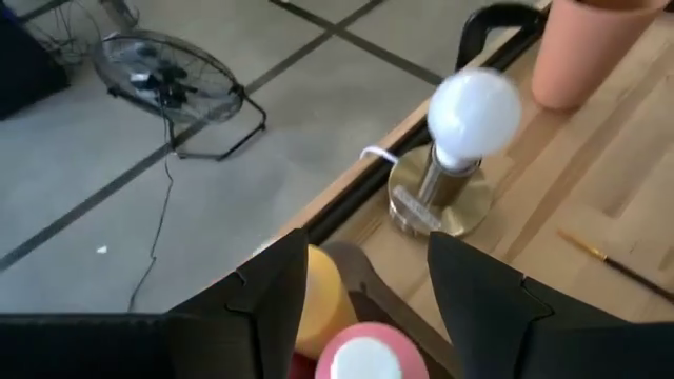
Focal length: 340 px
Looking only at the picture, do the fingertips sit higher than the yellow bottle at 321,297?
yes

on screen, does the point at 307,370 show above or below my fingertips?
below

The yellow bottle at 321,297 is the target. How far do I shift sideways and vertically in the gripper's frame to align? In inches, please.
0.7 inches left; 1.8 inches down

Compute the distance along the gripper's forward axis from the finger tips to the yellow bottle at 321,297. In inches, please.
1.5 inches

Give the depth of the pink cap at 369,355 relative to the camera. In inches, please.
5.1 inches

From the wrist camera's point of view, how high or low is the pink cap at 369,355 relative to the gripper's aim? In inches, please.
1.8 inches down

